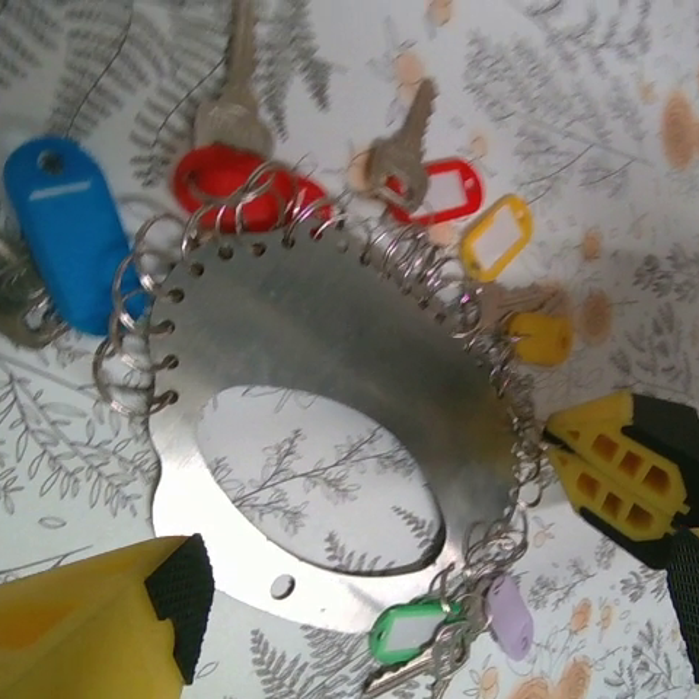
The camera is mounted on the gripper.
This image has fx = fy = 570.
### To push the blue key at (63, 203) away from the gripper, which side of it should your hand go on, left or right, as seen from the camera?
Right.

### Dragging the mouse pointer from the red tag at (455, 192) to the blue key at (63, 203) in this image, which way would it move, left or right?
Left.

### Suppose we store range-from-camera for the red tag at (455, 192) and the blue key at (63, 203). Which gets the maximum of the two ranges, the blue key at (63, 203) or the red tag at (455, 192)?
The red tag.

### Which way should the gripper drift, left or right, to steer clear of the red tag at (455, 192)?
Left.

